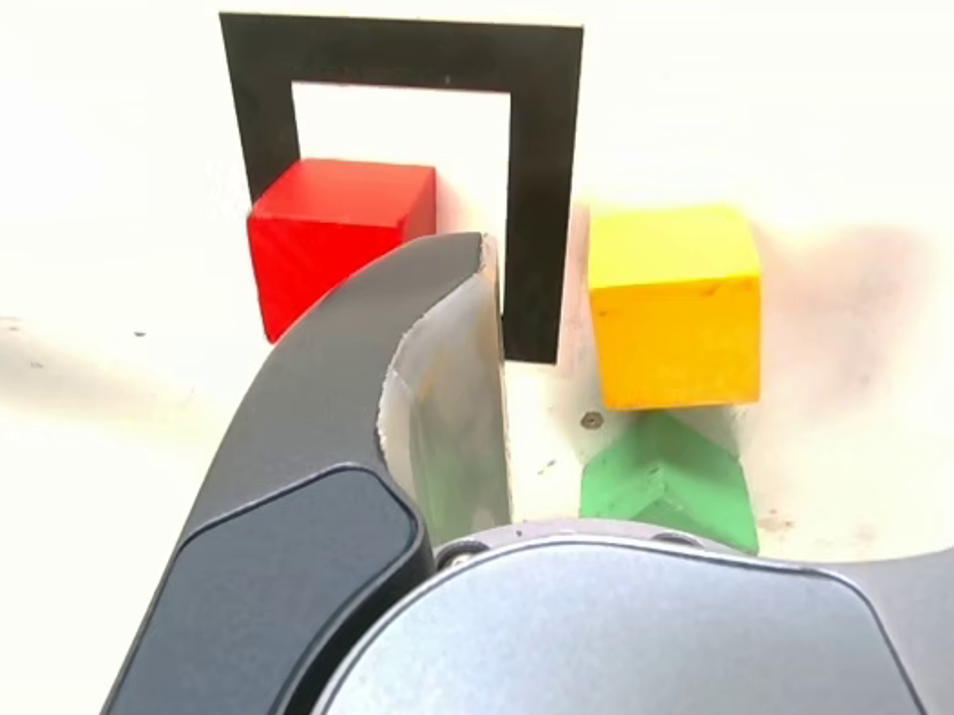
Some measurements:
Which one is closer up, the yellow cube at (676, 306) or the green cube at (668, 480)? the yellow cube
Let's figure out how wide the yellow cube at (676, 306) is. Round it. 4 centimeters
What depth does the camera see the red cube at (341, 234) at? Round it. 17 centimeters
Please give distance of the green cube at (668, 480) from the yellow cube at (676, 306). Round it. 7 centimeters
